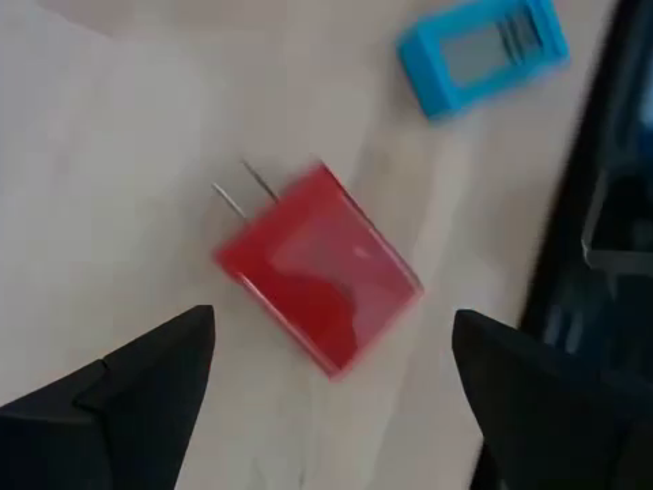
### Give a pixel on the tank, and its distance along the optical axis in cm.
This photo doesn't show any tank.

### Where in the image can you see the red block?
<319, 267>

